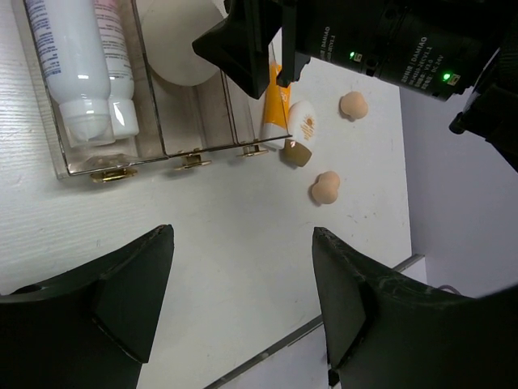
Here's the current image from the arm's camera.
Q1. With the gripper held fixed, is a leftward move what the white tube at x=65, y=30 needs to line up with it? (yes/no)
A1. No

Q2. Which way must the round pale puff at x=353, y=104 move to reach the white tube, left or right?
A2. left

Q3. does moving the round pale puff to the white tube mean bringing it closer to the camera or farther from the camera?
A3. closer

